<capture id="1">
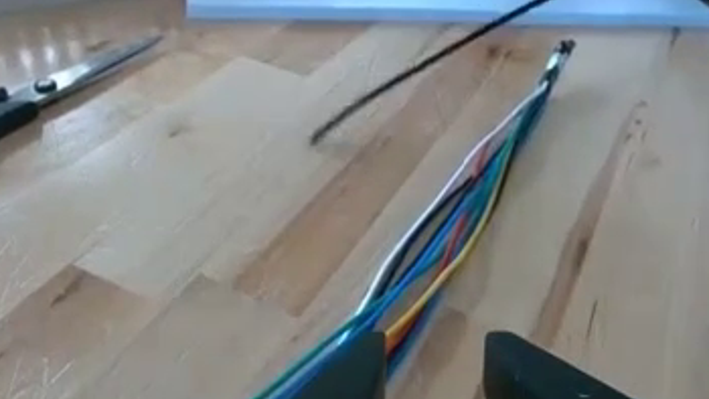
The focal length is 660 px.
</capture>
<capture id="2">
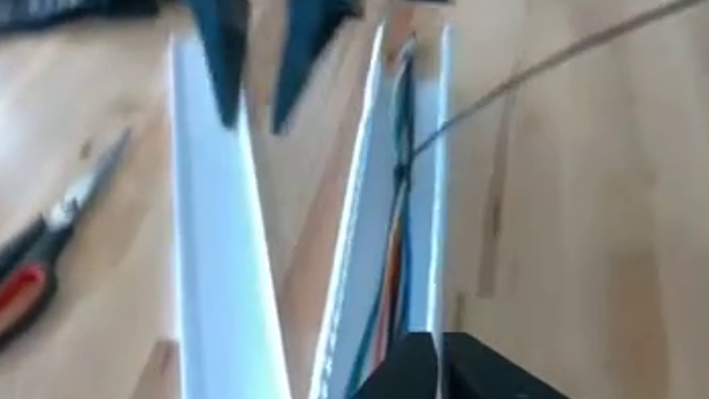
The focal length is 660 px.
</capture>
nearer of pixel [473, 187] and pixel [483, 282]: pixel [483, 282]
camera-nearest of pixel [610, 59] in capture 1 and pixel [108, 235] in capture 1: pixel [108, 235] in capture 1
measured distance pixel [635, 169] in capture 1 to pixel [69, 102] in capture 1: 28.9 centimeters
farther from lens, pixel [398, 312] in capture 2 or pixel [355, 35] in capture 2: pixel [355, 35] in capture 2
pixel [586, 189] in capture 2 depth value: 41.0 centimeters
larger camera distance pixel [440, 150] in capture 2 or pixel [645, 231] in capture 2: pixel [440, 150] in capture 2
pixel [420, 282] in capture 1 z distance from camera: 25.6 centimeters
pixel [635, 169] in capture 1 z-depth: 33.7 centimeters
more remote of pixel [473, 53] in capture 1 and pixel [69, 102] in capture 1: pixel [473, 53] in capture 1
